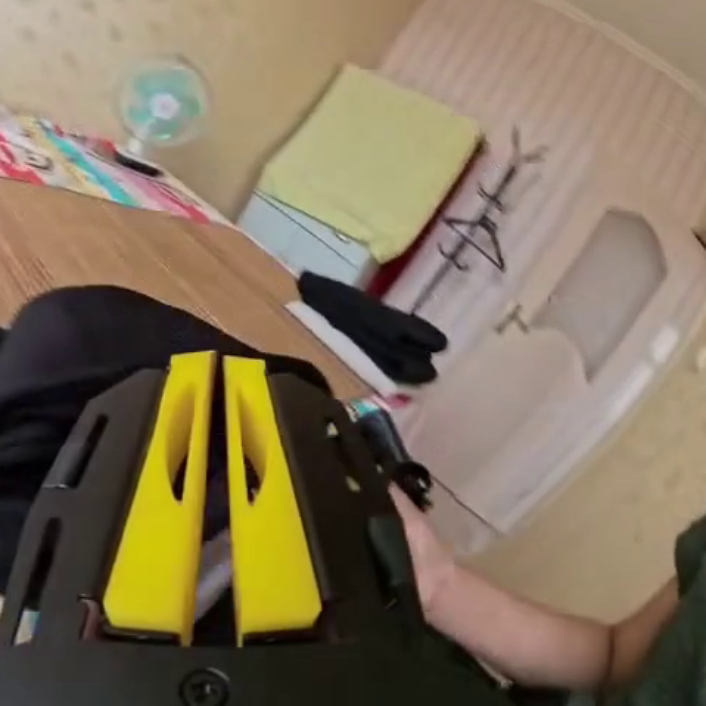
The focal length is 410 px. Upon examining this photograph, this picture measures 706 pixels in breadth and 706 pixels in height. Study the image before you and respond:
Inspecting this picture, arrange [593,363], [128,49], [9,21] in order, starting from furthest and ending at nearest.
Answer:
[593,363]
[128,49]
[9,21]

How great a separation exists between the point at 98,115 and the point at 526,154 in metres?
2.44

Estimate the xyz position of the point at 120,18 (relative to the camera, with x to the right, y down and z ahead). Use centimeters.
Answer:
(-86.1, -146.1, 123.5)

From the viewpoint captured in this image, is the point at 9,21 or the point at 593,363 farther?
the point at 593,363

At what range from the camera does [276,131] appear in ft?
7.80

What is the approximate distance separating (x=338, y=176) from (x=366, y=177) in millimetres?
170

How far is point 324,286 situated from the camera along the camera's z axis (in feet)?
3.84

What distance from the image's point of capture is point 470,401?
2.59m

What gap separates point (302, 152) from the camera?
245.7cm

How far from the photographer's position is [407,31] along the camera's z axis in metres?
2.56

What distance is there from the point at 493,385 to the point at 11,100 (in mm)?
2873

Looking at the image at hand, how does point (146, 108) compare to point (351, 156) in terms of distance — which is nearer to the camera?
point (146, 108)

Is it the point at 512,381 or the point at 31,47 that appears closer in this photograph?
the point at 31,47

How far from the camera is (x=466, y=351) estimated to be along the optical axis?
8.532ft

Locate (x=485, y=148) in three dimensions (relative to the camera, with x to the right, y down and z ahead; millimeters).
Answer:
(913, -1279, 2501)

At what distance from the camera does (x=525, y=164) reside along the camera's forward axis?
7.981 feet

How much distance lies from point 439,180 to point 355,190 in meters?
0.50

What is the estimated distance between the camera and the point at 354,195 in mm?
2416

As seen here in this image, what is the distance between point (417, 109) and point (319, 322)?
1947 millimetres

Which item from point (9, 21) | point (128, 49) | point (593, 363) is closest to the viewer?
point (9, 21)

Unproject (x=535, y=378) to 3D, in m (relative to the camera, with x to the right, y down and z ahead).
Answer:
(1.117, 0.140, 2.470)

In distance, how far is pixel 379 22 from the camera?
2.38m

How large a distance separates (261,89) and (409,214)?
1.11 m
